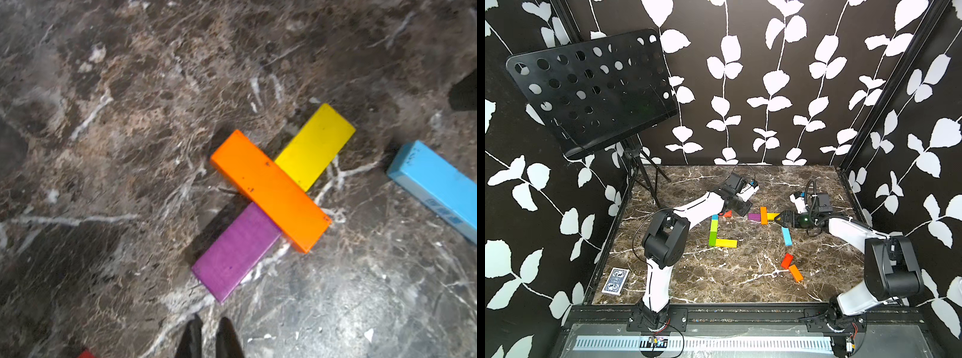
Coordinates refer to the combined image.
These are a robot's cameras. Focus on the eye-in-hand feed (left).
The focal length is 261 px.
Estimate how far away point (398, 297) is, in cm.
18.3
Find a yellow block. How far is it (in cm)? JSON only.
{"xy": [313, 145], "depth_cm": 18.7}
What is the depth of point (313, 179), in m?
0.182
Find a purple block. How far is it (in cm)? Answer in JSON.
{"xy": [235, 252], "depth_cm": 17.0}
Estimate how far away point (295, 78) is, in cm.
21.3
